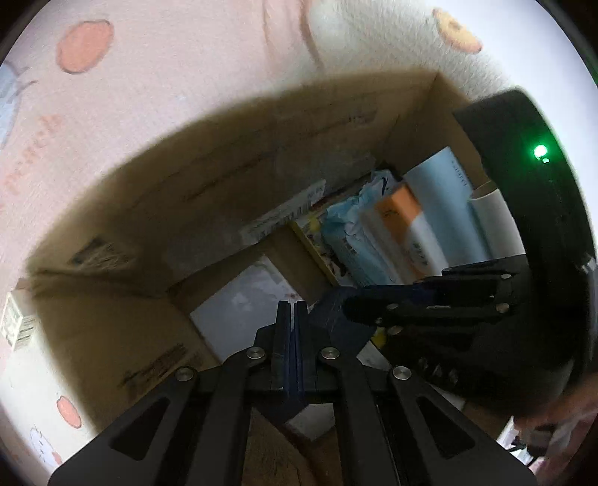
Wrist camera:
From the lens, the spot at pixel (416, 236) is about 17.5 cm away.
The spot at pixel (452, 391) lies at a distance from the spot at pixel (249, 284) of about 19.8 cm.
Seen from the camera, of the spot at pixel (452, 391) and the spot at pixel (261, 297) the further one is the spot at pixel (261, 297).
Relative to the camera, the spot at pixel (276, 256) sits at a depth of 23.9 cm.
From the spot at pixel (416, 236) to the spot at pixel (300, 286) it is 12.5 cm.
From the lens, the spot at pixel (300, 286) is about 23.7 cm away.
Of the spot at pixel (358, 368) and the spot at pixel (249, 284), the one sitting further away is the spot at pixel (249, 284).
